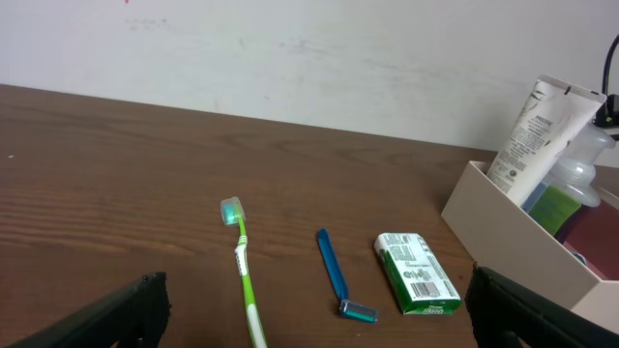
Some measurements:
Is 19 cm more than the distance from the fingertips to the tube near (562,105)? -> no
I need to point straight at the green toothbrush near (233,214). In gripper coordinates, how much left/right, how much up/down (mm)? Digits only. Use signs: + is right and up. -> (-86, -118)
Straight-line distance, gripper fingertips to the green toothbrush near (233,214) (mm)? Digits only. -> 264
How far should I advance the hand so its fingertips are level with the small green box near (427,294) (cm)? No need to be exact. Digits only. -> 14
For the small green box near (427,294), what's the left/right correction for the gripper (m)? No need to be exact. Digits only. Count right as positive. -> 0.11
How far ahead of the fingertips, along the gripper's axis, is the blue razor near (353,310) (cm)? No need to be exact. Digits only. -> 12
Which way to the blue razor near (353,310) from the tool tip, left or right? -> right
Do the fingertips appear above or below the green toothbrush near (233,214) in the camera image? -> below
